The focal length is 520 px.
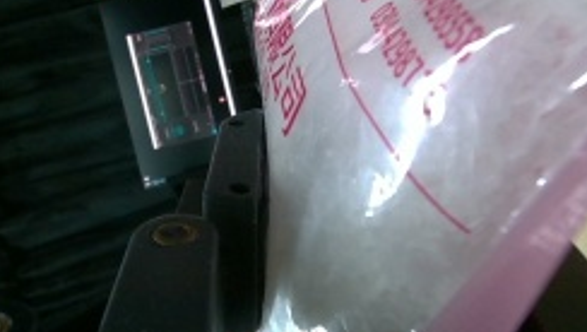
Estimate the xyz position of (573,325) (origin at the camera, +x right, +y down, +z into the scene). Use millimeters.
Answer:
(33, 19, 61)

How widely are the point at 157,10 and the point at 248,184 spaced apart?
211.4 cm

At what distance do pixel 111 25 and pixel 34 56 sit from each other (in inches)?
40.86

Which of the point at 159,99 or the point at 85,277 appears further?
the point at 85,277

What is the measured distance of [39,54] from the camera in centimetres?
283.4

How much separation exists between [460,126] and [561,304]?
0.025 meters

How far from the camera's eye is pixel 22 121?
2.912 metres

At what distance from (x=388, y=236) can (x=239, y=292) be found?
0.028m

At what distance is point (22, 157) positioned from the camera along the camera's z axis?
9.693 ft

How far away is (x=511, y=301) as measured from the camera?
6.1 centimetres

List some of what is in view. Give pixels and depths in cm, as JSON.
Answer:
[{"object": "bag", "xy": [451, 109], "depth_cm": 6.7}]

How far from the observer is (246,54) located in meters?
2.112

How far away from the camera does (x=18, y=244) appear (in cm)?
306.4

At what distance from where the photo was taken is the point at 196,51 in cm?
208.1

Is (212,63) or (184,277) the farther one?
(212,63)

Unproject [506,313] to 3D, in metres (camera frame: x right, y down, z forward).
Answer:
(0.025, 0.017, 0.061)

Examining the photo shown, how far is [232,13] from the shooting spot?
2.036 m

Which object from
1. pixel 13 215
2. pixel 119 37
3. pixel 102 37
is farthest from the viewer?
pixel 13 215
